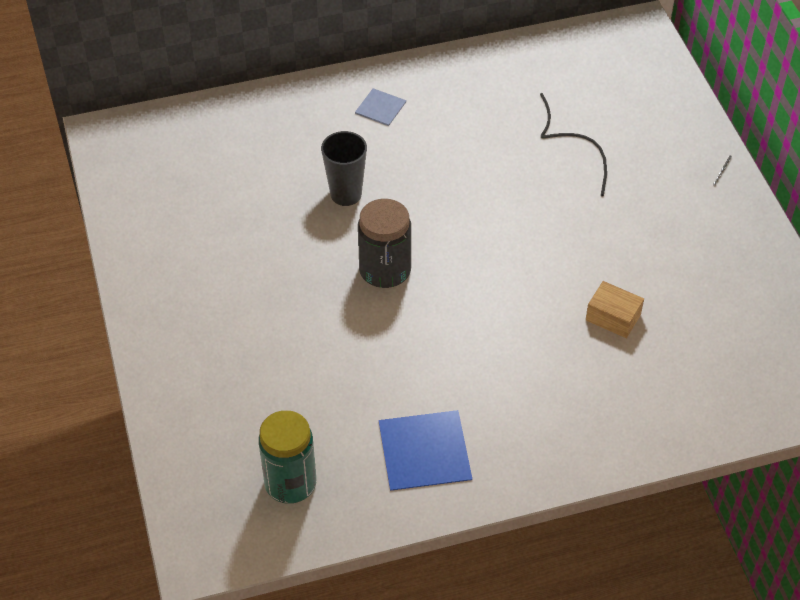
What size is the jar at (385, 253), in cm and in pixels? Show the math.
Actual size ≈ 12.9 cm
Endpoints: (385, 199), (385, 287)
Apparent size = 287 − 199 = 88 px
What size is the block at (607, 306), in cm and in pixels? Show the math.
Actual size ≈ 6.9 cm
Endpoints: (591, 299), (637, 319)
Apparent size = √((637 − 591)² + (319 − 299)²) = 50 px
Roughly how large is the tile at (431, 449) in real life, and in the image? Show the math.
Actual size ≈ 10.7 cm
Endpoints: (384, 455), (464, 445)
Apparent size = √((464 − 384)² + (455 − 445)²) = 81 px
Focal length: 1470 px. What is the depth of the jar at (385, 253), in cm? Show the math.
Depth = focal length × actual size ÷ apparent size = 1470 × 12.9 ÷ 88 = 215.5 cm
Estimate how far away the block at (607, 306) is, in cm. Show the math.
Depth = focal length × actual size ÷ apparent size = 1470 × 6.9 ÷ 50 = 202.9 cm
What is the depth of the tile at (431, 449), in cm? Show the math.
Depth = focal length × actual size ÷ apparent size = 1470 × 10.7 ÷ 81 = 194.2 cm
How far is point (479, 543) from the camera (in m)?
2.832
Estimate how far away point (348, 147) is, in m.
2.177
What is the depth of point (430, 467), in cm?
192.1
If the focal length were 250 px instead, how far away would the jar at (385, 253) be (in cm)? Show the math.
Depth = focal length × actual size ÷ apparent size = 250 × 12.9 ÷ 88 = 36.6 cm
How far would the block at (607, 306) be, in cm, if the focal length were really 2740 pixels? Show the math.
Depth = focal length × actual size ÷ apparent size = 2740 × 6.9 ÷ 50 = 378.1 cm
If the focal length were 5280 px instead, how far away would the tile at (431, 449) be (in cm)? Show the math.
Depth = focal length × actual size ÷ apparent size = 5280 × 10.7 ÷ 81 = 697.5 cm
